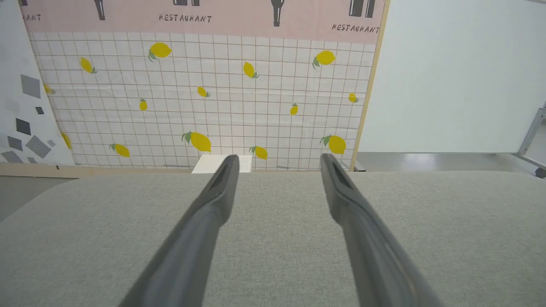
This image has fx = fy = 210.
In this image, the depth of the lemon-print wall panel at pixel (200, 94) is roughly 31.4 inches.
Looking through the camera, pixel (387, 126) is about 42.9 inches away.
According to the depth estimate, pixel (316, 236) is 10.4 inches from the camera.
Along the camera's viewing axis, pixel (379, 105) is 40.9 inches out.
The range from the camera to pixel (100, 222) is 10.9 inches.
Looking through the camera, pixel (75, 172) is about 36.2 inches away.
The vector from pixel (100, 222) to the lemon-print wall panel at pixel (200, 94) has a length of 23.7 inches.
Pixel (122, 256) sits 9.0 inches from the camera.
